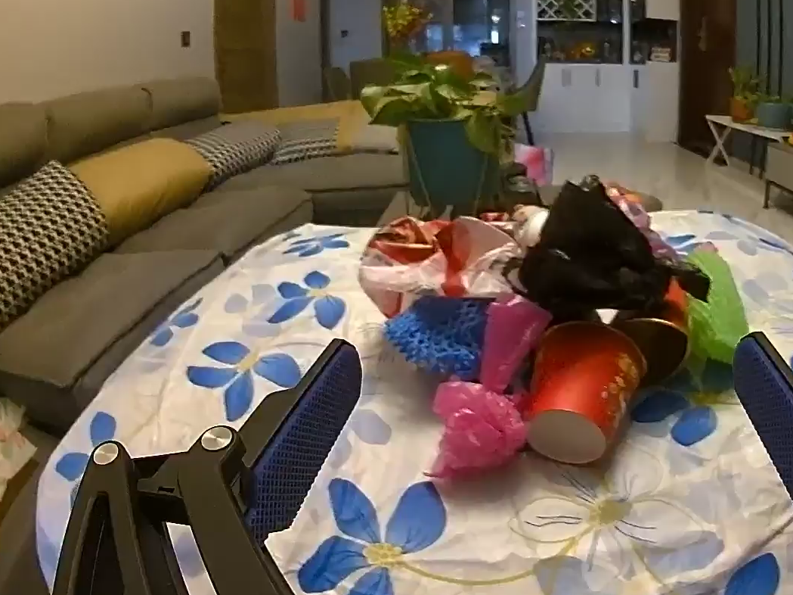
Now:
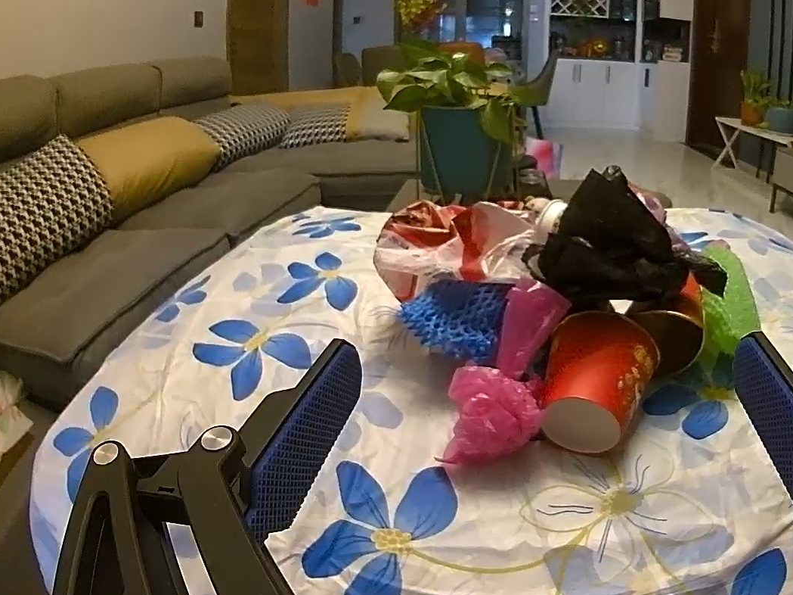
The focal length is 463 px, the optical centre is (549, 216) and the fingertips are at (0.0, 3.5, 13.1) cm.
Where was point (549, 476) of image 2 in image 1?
[538, 487]
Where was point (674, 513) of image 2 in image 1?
[664, 521]
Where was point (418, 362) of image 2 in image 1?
[407, 377]
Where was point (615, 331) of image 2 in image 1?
[599, 341]
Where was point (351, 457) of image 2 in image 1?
[342, 474]
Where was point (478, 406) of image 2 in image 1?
[462, 421]
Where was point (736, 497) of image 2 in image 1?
[726, 503]
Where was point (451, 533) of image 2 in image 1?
[441, 546]
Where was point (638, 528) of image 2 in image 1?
[627, 536]
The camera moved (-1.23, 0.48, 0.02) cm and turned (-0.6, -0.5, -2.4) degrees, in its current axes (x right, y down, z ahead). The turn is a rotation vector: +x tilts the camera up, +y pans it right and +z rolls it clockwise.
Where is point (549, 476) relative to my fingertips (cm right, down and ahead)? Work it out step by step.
Match in image 1: (538, 487)
Lens distortion: too large to triangulate
Estimated depth ~ 24.7 cm
Right of the camera ~ 0.0 cm
Down from the camera ~ 15.7 cm
Offset = (right, down, depth) - fingertips = (0.0, 15.7, 24.7) - (0.0, 3.5, 13.1) = (0.0, 12.2, 11.6) cm
Would the fingertips close on that exact spot? no
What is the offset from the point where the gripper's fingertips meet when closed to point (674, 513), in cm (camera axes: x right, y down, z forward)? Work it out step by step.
Match in image 1: (664, 521)
Lens distortion: too large to triangulate
Estimated depth ~ 22.3 cm
Right of the camera ~ 7.4 cm
Down from the camera ~ 17.5 cm
Offset = (right, down, depth) - fingertips = (7.4, 17.5, 22.3) - (0.0, 3.5, 13.1) = (7.4, 14.0, 9.2) cm
Would the fingertips close on that exact spot? no
